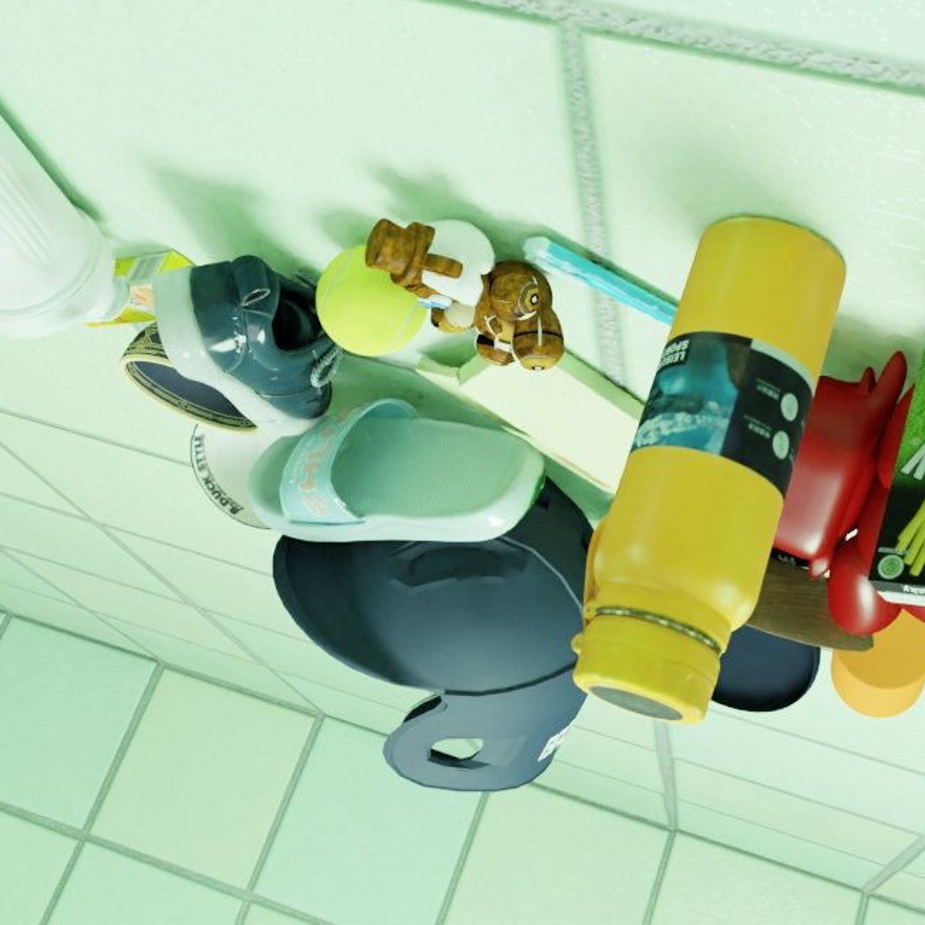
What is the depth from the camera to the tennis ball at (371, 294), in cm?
76.6
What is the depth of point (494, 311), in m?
0.683
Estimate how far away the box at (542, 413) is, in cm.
88.8
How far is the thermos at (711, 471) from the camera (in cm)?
61.4
